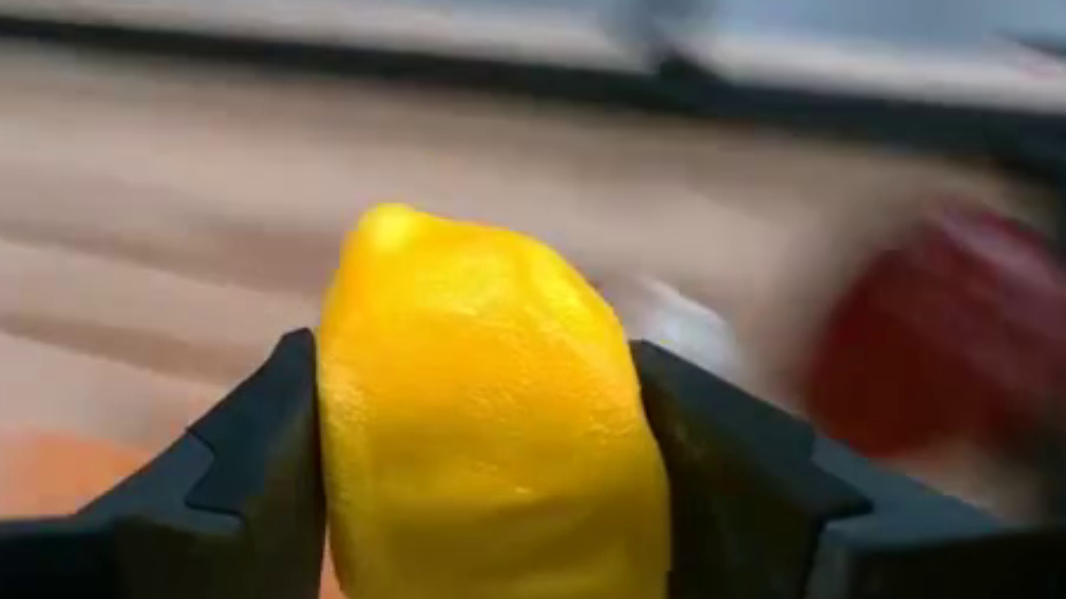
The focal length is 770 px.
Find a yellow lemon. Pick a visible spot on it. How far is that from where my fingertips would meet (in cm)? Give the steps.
Where the fingertips would meet: at (504, 374), depth ≈ 10.9 cm
Yellow lemon: at (496, 475), depth ≈ 8.2 cm
Ahead = object depth - fingertip depth = 8.2 - 10.9 = -2.7 cm
Right of the fingertips ≈ -0.3 cm
Down from the fingertips ≈ 0.6 cm
Total distance = sqrt(ahead^2 + right^2 + down^2) = sqrt((-2.7)^2 + (-0.3)^2 + 0.6^2) = 2.8 cm
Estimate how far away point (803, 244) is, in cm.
28.8
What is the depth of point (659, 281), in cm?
29.5
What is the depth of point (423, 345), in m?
0.088
